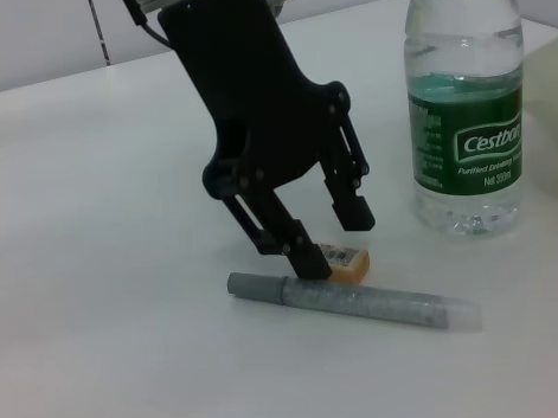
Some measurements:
What's the z-distance of the grey glitter glue stick at (354, 302) from the camera in m? Format: JSON
Answer: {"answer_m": 0.358}
For my depth test, please say which of the spot at (482, 312) and the spot at (152, 249) is the farther object. Format: JSON
Answer: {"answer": "spot at (152, 249)"}
Can you tell how far the spot at (175, 186) is from the camera in m? Format: JSON
Answer: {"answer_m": 0.528}
The small tan eraser at (346, 263) is how far from the camera in m? Format: JSON
Answer: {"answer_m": 0.381}
how far the spot at (175, 186) from the small tan eraser at (346, 263)
[m] Format: JSON
Answer: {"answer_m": 0.190}
distance from camera to the spot at (204, 155) in m? Format: JSON
Answer: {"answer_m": 0.567}
Estimate, in the real 3D scene, the distance from the grey glitter glue stick at (354, 302) to the spot at (204, 155). [m] Format: JSON
Answer: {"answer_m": 0.247}
How far is the spot at (545, 278) from the spot at (152, 249) in m? Format: JSON
Answer: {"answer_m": 0.232}
